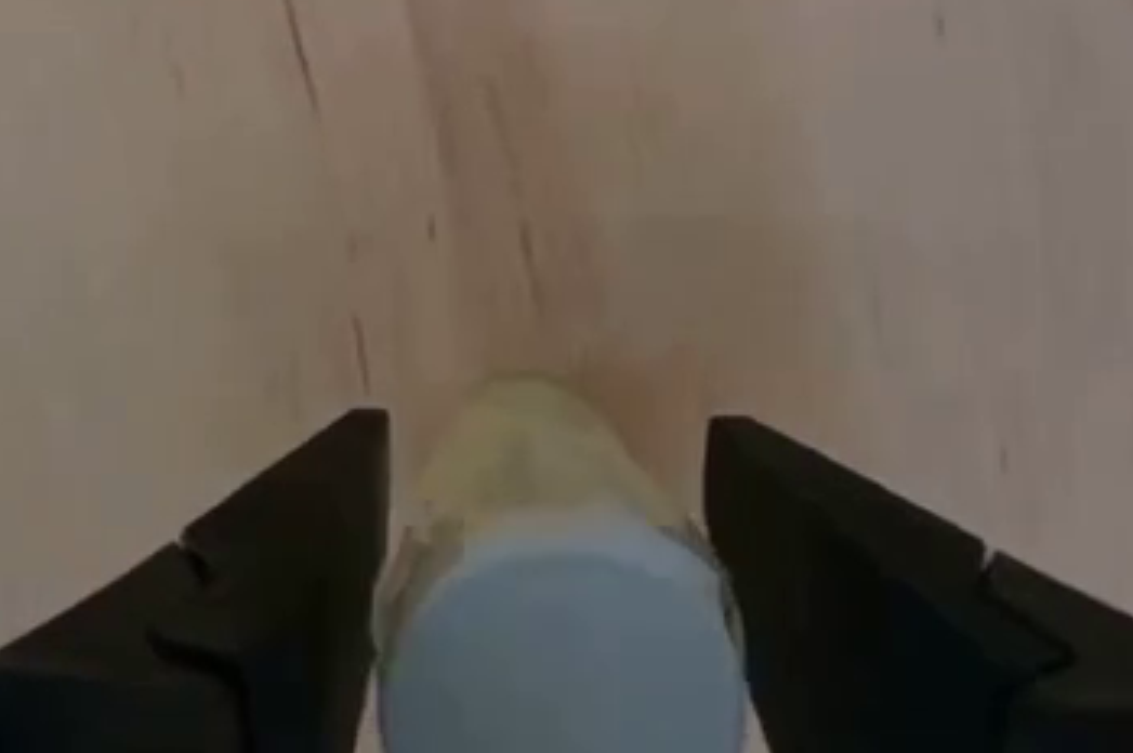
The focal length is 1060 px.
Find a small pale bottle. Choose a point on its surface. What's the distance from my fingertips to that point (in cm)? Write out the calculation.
Where the fingertips would meet: pixel (569, 473), depth ≈ 11.0 cm
Small pale bottle: pixel (556, 621), depth ≈ 6.8 cm
Ahead = object depth - fingertip depth = 6.8 - 11.0 = -4.2 cm
Right of the fingertips ≈ -0.5 cm
Down from the fingertips ≈ 0.2 cm
Distance = sqrt(ahead^2 + right^2 + down^2) = sqrt((-4.2)^2 + (-0.5)^2 + 0.2^2) = 4.2 cm
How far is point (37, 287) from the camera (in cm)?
12.9
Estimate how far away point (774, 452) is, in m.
0.095
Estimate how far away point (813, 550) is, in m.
0.081
